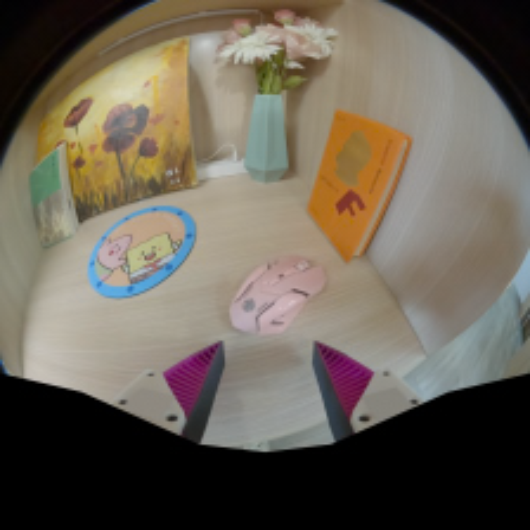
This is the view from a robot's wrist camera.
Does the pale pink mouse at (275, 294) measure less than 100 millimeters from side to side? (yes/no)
yes
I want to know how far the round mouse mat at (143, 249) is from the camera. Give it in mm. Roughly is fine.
288 millimeters
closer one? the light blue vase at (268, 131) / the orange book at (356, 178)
the orange book
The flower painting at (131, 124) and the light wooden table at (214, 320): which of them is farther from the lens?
the flower painting
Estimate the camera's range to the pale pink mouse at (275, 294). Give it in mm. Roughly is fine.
201 millimeters
